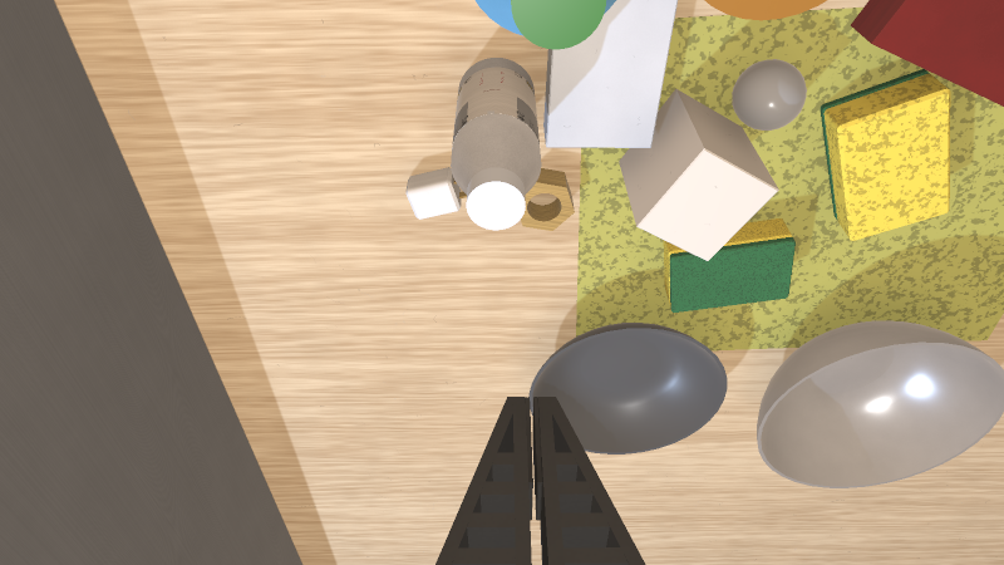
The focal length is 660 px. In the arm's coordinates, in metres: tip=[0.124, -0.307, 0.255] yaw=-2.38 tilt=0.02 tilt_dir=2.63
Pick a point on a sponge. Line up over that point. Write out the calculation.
Sponge: pixel (732, 269)
Where the gripper would land: above the picture
Offset right in the picture ≈ 0.164 m
Offset up in the picture ≈ -0.209 m
Picture right, in the arm's axes = (cos(yaw), sin(yaw)) = (cos(-2.38), sin(-2.38)) = (-0.724, -0.690)
Picture up, in the arm's axes = (-sin(yaw), cos(yaw)) = (0.690, -0.724)
Move = offset right × picture right + offset up × picture up = 0.164 × (-0.724, -0.690) + (-0.209) × (0.690, -0.724) = (-0.263, 0.038) m
Target = tip + move = (0.124, -0.307) + (-0.263, 0.038) = (-0.139, -0.269) m
Distance to move = √((-0.263)² + 0.038²) = 0.266 m
Lined up before the move (within 0.02 m)? 0.266 ≥ 0.02, so no
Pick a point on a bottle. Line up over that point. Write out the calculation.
Bottle: pixel (496, 142)
Where the gripper would land: above the picture
Offset right in the picture ≈ -0.008 m
Offset up in the picture ≈ -0.062 m
Picture right, in the arm's axes = (cos(yaw), sin(yaw)) = (cos(-2.38), sin(-2.38)) = (-0.724, -0.690)
Picture up, in the arm's axes = (-sin(yaw), cos(yaw)) = (0.690, -0.724)
Move = offset right × picture right + offset up × picture up = -0.008 × (-0.724, -0.690) + (-0.062) × (0.690, -0.724) = (-0.037, 0.050) m
Target = tip + move = (0.124, -0.307) + (-0.037, 0.050) = (0.087, -0.257) m
Distance to move = √((-0.037)² + 0.050²) = 0.062 m
Lined up before the move (within 0.02 m)? 0.062 ≥ 0.02, so no
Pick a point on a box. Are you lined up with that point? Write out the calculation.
Box: pixel (615, 68)
Where the gripper would land: above the picture
Offset right in the picture ≈ 0.061 m
Offset up in the picture ≈ -0.053 m
Picture right, in the arm's axes = (cos(yaw), sin(yaw)) = (cos(-2.38), sin(-2.38)) = (-0.724, -0.690)
Picture up, in the arm's axes = (-sin(yaw), cos(yaw)) = (0.690, -0.724)
Move = offset right × picture right + offset up × picture up = 0.061 × (-0.724, -0.690) + (-0.053) × (0.690, -0.724) = (-0.081, -0.004) m
Target = tip + move = (0.124, -0.307) + (-0.081, -0.004) = (0.043, -0.311) m
Distance to move = √((-0.081)² + (-0.004)²) = 0.081 m
Lined up (within 0.02 m)? 0.081 ≥ 0.02, so no
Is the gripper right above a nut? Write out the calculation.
Nut: pixel (551, 210)
Where the gripper would land: above the picture
Offset right in the picture ≈ 0.029 m
Offset up in the picture ≈ -0.169 m
Picture right, in the arm's axes = (cos(yaw), sin(yaw)) = (cos(-2.38), sin(-2.38)) = (-0.724, -0.690)
Picture up, in the arm's axes = (-sin(yaw), cos(yaw)) = (0.690, -0.724)
Move = offset right × picture right + offset up × picture up = 0.029 × (-0.724, -0.690) + (-0.169) × (0.690, -0.724) = (-0.138, 0.102) m
Target = tip + move = (0.124, -0.307) + (-0.138, 0.102) = (-0.014, -0.205) m
Distance to move = √((-0.138)² + 0.102²) = 0.172 m
Lined up (within 0.02 m)? 0.172 ≥ 0.02, so no
